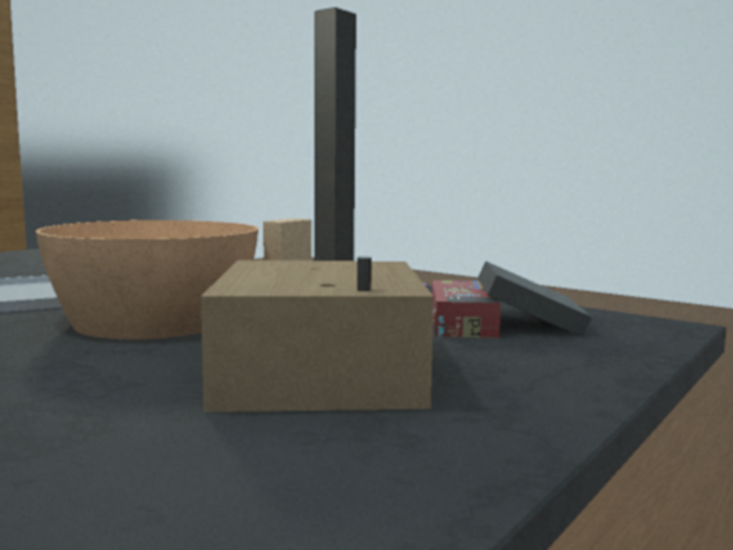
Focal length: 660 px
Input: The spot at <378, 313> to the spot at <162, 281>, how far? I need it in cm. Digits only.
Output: 24.7
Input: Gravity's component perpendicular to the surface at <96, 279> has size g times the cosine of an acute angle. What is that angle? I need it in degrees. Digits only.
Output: 76
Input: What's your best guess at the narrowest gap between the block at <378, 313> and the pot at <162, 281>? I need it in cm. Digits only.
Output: 3.9
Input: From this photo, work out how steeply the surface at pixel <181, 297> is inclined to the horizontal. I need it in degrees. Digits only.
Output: 72
